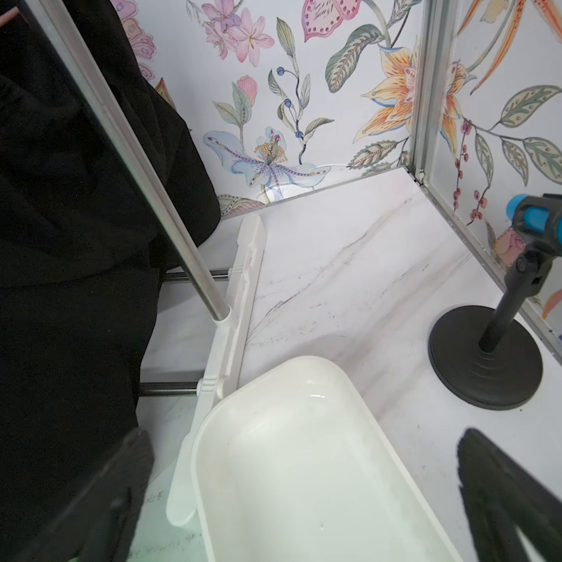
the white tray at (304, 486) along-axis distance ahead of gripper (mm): 126
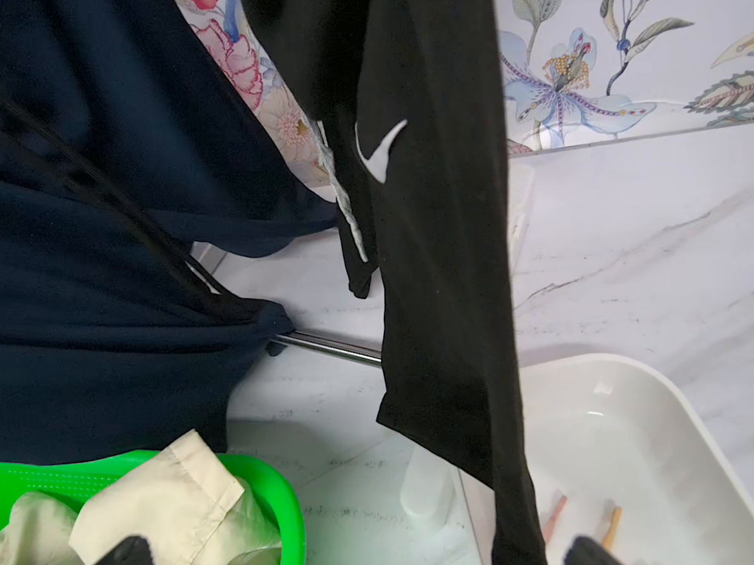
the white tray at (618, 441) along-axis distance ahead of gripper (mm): 201
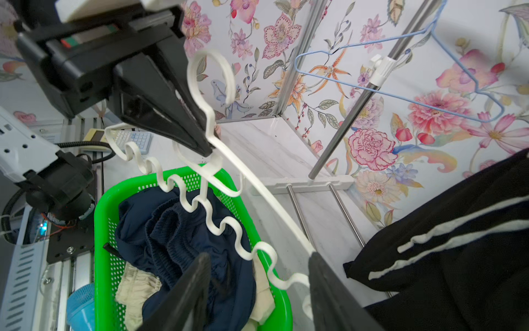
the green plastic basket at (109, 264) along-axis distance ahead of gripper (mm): 126
